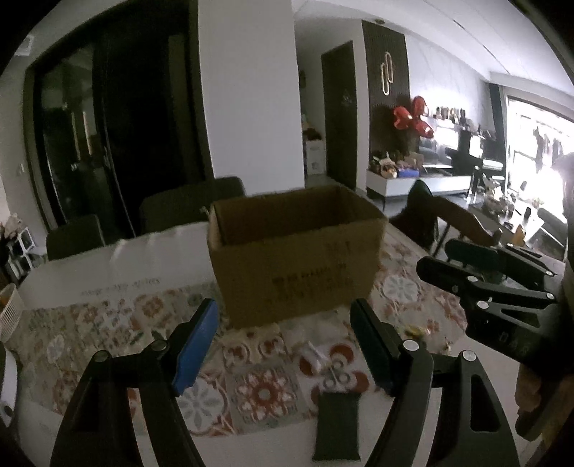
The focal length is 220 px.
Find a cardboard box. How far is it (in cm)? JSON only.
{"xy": [287, 255], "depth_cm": 25.4}
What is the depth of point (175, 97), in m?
1.057
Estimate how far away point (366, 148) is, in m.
2.305
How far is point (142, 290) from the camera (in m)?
0.392
